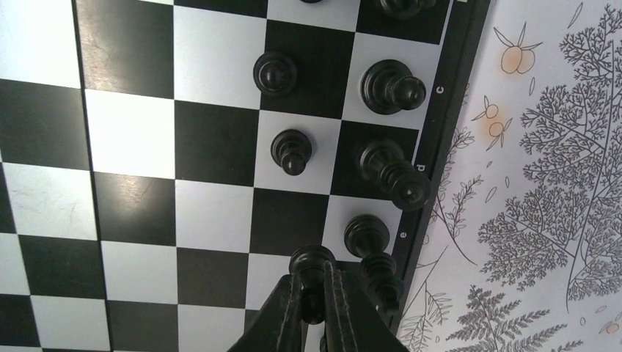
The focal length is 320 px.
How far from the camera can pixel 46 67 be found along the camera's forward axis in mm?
110

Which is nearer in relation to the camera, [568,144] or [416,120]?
[416,120]

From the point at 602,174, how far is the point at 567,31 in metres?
0.07

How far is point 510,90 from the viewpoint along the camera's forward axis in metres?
0.14

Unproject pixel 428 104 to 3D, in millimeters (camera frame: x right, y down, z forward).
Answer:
(45, -29, 122)

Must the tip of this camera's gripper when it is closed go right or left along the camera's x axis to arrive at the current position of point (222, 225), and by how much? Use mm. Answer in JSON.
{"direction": "left", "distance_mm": 40}

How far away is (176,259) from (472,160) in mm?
143

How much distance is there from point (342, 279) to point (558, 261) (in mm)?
154

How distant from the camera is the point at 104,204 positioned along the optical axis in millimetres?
128

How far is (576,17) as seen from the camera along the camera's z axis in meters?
0.13

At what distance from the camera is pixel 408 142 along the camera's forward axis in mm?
126

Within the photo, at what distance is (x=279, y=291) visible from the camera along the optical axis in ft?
0.26

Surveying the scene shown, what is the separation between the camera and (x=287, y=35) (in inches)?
4.37

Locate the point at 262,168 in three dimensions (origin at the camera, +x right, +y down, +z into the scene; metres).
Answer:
(-0.020, -0.004, 0.127)

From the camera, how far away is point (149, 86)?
11.4cm

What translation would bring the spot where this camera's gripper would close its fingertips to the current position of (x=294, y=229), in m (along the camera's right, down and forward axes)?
(-0.010, -0.012, 0.041)

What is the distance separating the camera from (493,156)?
0.486ft

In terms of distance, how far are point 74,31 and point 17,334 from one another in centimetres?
14.3

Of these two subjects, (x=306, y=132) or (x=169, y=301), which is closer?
(x=306, y=132)

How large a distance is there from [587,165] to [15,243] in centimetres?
26.3

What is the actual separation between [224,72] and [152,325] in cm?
12.4

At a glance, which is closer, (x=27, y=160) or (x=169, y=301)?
(x=27, y=160)

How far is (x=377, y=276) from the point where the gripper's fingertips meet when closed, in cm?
3.0

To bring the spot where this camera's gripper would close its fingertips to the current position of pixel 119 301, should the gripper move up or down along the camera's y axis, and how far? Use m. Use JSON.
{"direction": "down", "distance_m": 0.023}

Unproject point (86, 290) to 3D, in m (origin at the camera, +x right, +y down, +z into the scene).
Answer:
(-0.102, 0.051, 0.141)
